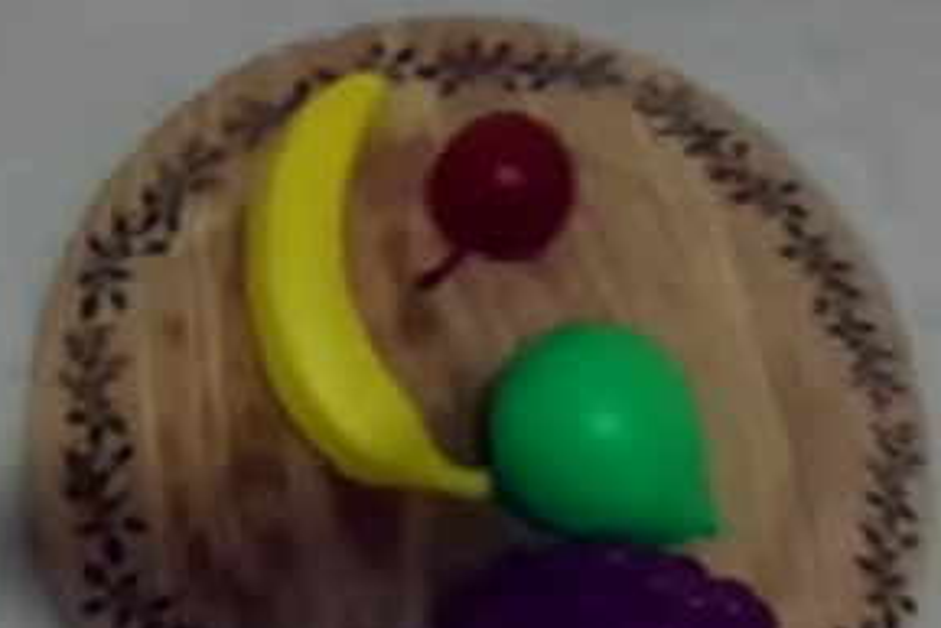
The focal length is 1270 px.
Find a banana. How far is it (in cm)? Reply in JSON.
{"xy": [343, 398], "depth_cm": 37.3}
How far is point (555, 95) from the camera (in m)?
0.438
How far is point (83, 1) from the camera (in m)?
0.422
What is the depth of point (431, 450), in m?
0.385
